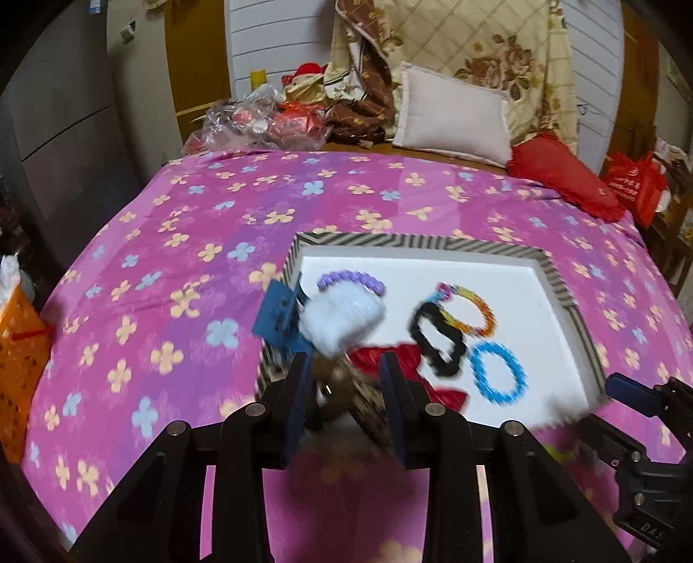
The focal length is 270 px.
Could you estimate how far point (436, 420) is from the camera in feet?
0.232

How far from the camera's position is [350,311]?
0.696 ft

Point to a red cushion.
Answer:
(563,173)

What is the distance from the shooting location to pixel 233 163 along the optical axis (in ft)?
1.880

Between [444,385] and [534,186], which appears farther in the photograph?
[534,186]

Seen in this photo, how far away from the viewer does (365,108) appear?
0.679m

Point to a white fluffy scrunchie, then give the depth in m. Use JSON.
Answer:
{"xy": [342, 320], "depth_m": 0.202}

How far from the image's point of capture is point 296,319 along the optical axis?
8.10 inches

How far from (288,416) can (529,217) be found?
53.5cm

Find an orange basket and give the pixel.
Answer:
[22,338]

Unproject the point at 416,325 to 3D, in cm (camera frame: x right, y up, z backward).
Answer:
(6.7, -3.2, -24.7)

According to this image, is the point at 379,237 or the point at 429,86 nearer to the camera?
the point at 379,237

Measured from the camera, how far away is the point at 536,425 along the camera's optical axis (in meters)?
0.177

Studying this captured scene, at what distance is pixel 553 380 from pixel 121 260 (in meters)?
0.640

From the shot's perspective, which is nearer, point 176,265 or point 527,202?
point 176,265

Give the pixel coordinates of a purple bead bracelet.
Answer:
[351,279]

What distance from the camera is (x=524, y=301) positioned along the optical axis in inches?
10.81

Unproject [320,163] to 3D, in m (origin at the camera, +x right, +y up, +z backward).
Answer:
(-0.060, 0.287, -0.548)

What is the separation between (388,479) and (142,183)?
1787 millimetres

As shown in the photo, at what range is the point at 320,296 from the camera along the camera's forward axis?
21.5cm

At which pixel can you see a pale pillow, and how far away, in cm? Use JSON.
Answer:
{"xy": [455, 117], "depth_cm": 67.1}

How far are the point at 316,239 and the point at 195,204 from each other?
30.5 cm
